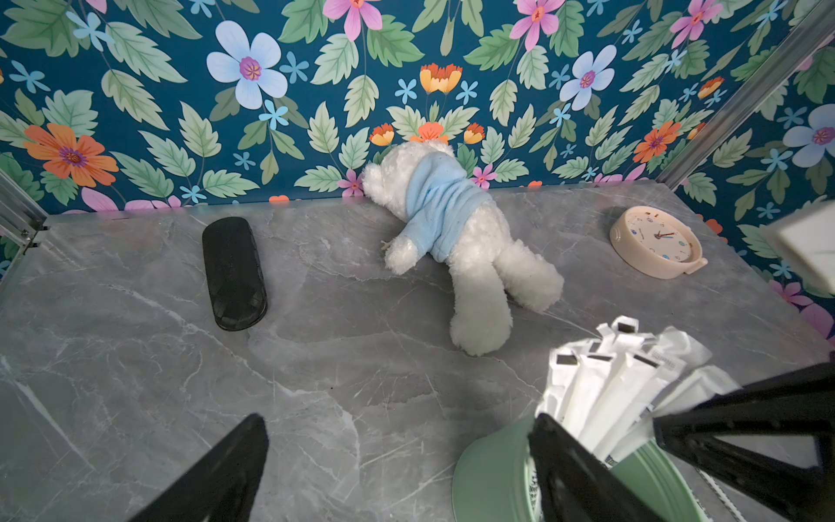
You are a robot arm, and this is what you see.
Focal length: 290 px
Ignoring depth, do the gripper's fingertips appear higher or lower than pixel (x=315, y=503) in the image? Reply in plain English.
The gripper's fingertips are higher in the image.
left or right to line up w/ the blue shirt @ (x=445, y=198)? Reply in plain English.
In this image, the blue shirt @ (x=445, y=198) sits on the gripper's right.
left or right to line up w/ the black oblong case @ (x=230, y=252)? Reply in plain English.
In this image, the black oblong case @ (x=230, y=252) sits on the gripper's left.
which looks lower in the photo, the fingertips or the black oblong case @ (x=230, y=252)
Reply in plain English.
In the photo, the fingertips appear lower than the black oblong case @ (x=230, y=252).
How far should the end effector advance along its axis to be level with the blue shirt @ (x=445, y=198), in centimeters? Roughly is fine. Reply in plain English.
The fingertips would draw level with the blue shirt @ (x=445, y=198) after a forward move of 31 cm.
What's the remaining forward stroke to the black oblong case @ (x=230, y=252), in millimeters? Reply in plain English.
The fingertips would draw level with the black oblong case @ (x=230, y=252) after a forward move of 279 mm.
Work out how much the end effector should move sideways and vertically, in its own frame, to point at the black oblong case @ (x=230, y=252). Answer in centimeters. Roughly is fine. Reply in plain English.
Aligning the claw with the black oblong case @ (x=230, y=252) in gripper coordinates takes 22 cm to the left and 7 cm down.
